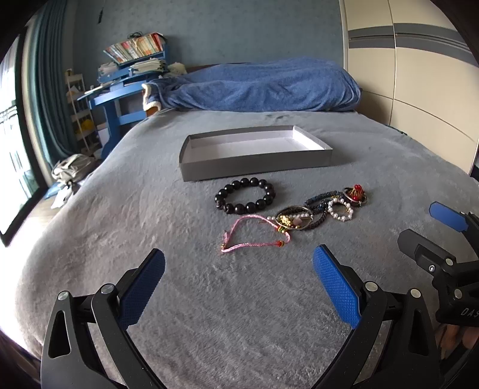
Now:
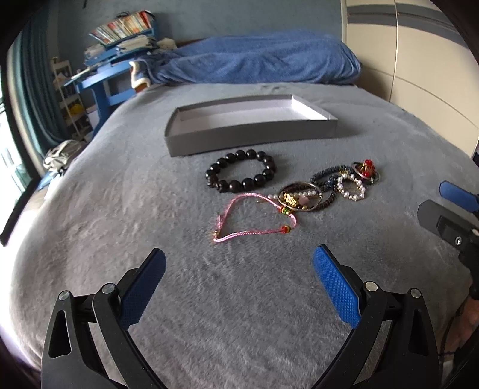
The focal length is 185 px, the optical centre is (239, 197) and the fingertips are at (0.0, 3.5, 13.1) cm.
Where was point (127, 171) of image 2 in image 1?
[143, 191]
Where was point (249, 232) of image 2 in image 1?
[250, 244]
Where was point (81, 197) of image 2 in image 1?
[99, 210]
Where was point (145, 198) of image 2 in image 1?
[161, 216]
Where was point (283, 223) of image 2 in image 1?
[279, 239]
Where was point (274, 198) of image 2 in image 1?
[272, 219]
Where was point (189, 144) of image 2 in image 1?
[200, 171]
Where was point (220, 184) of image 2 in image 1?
[227, 207]
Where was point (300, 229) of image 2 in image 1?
[292, 244]
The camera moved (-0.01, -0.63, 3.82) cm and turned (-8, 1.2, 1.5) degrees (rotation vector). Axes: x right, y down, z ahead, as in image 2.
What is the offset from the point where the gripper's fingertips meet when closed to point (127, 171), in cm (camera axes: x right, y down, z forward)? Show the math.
Match in image 1: (143, 191)
Lens distortion: too large to triangulate
Depth by eye ≈ 25.8 cm
Right of the camera ≈ -18.2 cm
Down from the camera ≈ -4.3 cm
Offset = (right, down, depth) - fingertips = (-18.2, -4.3, 25.8) - (0.0, 3.5, 13.1) = (-18.2, -7.8, 12.7) cm
If I closed now, would that point be between the fingertips? no
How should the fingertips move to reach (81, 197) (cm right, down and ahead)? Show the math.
Match in image 1: (99, 210)
Lens distortion: too large to triangulate
Depth by eye ≈ 20.9 cm
Right of the camera ≈ -24.7 cm
Down from the camera ≈ -0.1 cm
Offset = (right, down, depth) - fingertips = (-24.7, -0.1, 20.9) - (0.0, 3.5, 13.1) = (-24.7, -3.6, 7.8) cm
If I closed now, would that point be between the fingertips? no
